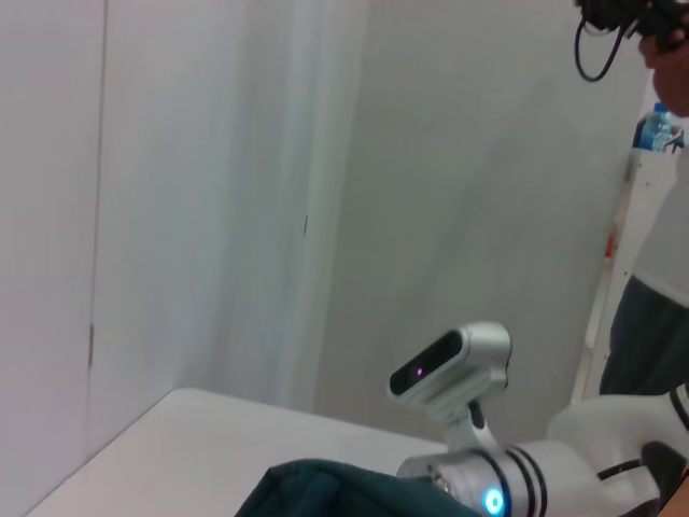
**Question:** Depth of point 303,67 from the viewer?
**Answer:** In camera coordinates, point 303,67 has a depth of 114.7 centimeters.

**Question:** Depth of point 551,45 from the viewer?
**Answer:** In camera coordinates, point 551,45 has a depth of 161.7 centimeters.

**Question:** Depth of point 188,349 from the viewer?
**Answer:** In camera coordinates, point 188,349 has a depth of 88.4 centimeters.

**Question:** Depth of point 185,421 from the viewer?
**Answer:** In camera coordinates, point 185,421 has a depth of 79.0 centimeters.

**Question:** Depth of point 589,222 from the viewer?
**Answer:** In camera coordinates, point 589,222 has a depth of 170.8 centimeters.

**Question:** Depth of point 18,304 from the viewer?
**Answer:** In camera coordinates, point 18,304 has a depth of 51.9 centimeters.

